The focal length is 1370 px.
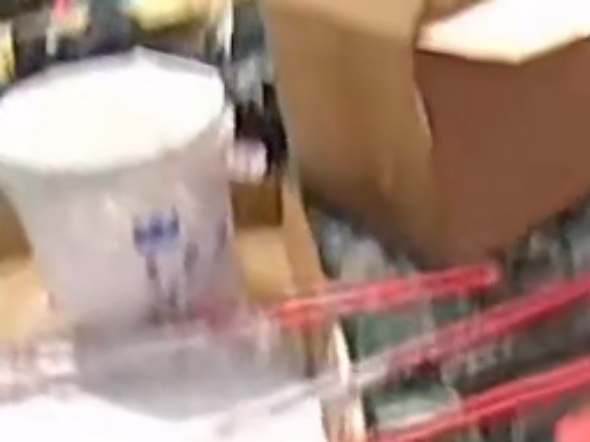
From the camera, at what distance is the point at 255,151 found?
2.805 ft

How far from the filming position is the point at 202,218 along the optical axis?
0.701 m

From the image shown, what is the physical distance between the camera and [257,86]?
0.858m

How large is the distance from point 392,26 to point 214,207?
0.128 meters

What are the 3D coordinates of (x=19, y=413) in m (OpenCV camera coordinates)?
(-0.139, 0.097, 0.703)

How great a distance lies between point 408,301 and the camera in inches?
26.82

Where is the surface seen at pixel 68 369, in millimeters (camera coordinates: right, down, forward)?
(-116, 76, 711)

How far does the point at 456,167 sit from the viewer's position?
0.721 meters

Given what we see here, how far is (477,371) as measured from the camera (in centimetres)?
68.8

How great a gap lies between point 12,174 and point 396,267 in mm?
218

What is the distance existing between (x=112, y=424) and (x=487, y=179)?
237 mm

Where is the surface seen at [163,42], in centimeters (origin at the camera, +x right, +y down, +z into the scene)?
(-9.0, -12.2, 96.2)

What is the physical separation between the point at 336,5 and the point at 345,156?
139 mm

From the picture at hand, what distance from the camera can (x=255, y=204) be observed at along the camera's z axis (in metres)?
0.814

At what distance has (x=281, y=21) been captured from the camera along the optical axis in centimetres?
80.8

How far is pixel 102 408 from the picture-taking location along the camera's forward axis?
0.696 meters
